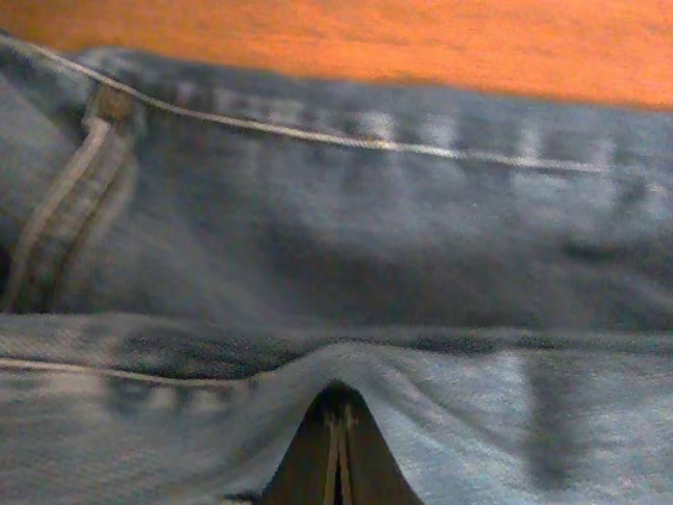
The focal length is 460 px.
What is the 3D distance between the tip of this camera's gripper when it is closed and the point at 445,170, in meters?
0.101

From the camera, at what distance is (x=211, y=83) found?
0.576ft

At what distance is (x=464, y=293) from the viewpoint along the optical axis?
155 millimetres

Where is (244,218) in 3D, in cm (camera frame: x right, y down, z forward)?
(-3.3, -1.2, 16.4)

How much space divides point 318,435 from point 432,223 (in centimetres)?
10.2

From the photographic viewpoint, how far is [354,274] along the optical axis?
0.514ft

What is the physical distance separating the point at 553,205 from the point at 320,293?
0.088m

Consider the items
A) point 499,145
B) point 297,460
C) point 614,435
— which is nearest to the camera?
point 297,460

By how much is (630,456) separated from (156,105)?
7.99 inches

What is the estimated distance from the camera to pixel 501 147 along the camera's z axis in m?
0.164

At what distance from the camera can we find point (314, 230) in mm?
160

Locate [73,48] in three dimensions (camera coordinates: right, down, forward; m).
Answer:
(-0.103, -0.080, 0.180)

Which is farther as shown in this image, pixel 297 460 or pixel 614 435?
pixel 614 435

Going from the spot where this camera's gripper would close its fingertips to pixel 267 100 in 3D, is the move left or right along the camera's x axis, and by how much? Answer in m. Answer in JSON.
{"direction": "left", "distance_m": 0.028}

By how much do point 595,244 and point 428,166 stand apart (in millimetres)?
64

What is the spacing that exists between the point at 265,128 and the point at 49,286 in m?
0.093

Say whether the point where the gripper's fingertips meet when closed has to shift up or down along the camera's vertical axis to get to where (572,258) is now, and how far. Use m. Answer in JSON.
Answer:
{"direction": "up", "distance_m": 0.032}

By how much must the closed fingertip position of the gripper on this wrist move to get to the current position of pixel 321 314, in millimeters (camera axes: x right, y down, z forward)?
(-7, -13, 60)

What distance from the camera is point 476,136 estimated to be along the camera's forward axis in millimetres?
166

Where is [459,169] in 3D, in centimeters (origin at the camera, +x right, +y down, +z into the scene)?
(4.5, -3.0, 16.4)

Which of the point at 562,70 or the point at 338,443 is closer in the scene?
the point at 338,443

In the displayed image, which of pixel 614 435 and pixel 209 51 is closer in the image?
pixel 614 435

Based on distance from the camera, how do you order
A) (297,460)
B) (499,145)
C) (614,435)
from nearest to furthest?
(297,460)
(614,435)
(499,145)

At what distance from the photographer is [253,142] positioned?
0.172 metres

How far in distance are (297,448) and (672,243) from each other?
153 mm

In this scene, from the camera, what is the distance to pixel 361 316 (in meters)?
0.154

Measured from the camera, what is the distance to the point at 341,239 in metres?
0.159
